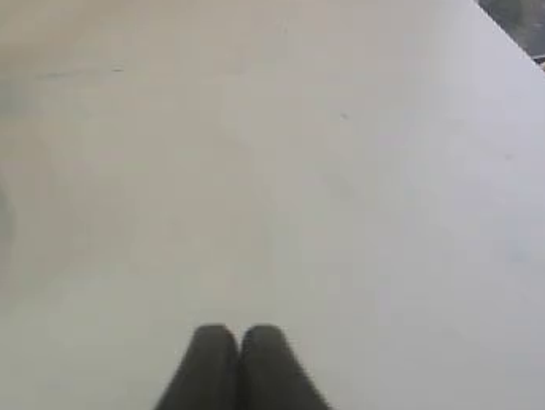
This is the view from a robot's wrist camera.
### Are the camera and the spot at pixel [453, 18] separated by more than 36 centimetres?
Yes.

